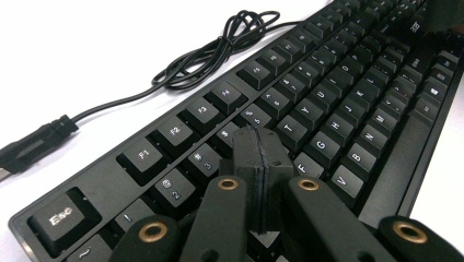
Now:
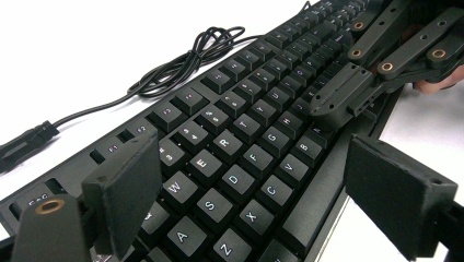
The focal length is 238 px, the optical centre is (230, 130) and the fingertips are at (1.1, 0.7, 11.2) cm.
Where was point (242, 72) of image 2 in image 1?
[282, 65]
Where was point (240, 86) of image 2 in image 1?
[281, 82]
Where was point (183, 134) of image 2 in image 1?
[221, 137]
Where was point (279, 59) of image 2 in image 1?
[321, 51]
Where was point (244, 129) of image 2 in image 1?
[289, 134]
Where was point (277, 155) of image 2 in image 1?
[327, 166]
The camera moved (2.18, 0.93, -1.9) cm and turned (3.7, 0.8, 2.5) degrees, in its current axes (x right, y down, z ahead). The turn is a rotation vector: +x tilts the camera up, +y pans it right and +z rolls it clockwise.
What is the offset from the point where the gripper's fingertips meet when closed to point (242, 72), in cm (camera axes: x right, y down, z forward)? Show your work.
Same point in image 1: (282, 65)
Lens distortion: small
Corrected for the turn = (282, 65) rotated by (-3.7, -0.8, -2.5) degrees = (275, 79)
Parallax in x = 275 - 242 = 33 px
Pixels from centre = 275 - 230 = 45 px
Depth = (focal length * move right - pixels from centre * move ahead) / parallax = (238 * 2.18 - 45 * (-1.9)) / 33 = (518.84 - (-85.5)) / 33 = 604.34 / 33 = 18.3 cm
Right of the camera = (x - centre x) * depth / focal length = (242 - 230) * 18.3 / 238 = 0.9 cm
Down from the camera = (y - centre y) * depth / focal length = (72 - 130) * 18.3 / 238 = -4.5 cm
Offset = (right, down, depth) - fingertips = (0.9, -4.5, 18.3) - (1.1, 0.7, 11.2) = (-0.2, -5.2, 7.1) cm
Is that point where the fingertips would close? no
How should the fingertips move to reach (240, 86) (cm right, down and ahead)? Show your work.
Same point in image 1: (281, 82)
Lens distortion: small
Corrected for the turn = (281, 82) rotated by (-3.7, -0.8, -2.5) degrees = (275, 96)
Parallax in x = 275 - 240 = 35 px
Pixels from centre = 275 - 230 = 45 px
Depth = (focal length * move right - pixels from centre * move ahead) / parallax = (238 * 2.18 - 45 * (-1.9)) / 35 = (518.84 - (-85.5)) / 35 = 604.34 / 35 = 17.3 cm
Right of the camera = (x - centre x) * depth / focal length = (240 - 230) * 17.3 / 238 = 0.7 cm
Down from the camera = (y - centre y) * depth / focal length = (86 - 130) * 17.3 / 238 = -3.2 cm
Offset = (right, down, depth) - fingertips = (0.7, -3.2, 17.3) - (1.1, 0.7, 11.2) = (-0.4, -3.9, 6.1) cm
Is that point where the fingertips would close? no
